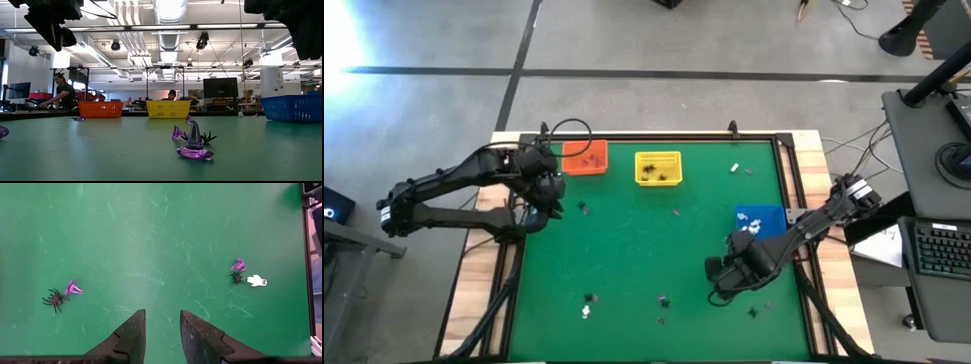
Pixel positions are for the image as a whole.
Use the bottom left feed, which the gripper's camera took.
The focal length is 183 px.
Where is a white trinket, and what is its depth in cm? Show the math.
Location: (257, 281)
Endpoints: (246, 280), (266, 280)
Apparent size = 266 − 246 = 20 px
True size ≈ 3.8 cm
Depth = focal length × true size / apparent size = 183 × 3.8 / 20 = 34.8 cm
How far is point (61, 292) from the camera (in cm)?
25.6
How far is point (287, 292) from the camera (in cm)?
35.2
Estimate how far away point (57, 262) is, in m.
0.258
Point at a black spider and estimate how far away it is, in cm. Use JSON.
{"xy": [53, 300], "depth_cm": 25.1}
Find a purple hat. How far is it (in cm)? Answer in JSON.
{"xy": [72, 288], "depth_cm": 25.9}
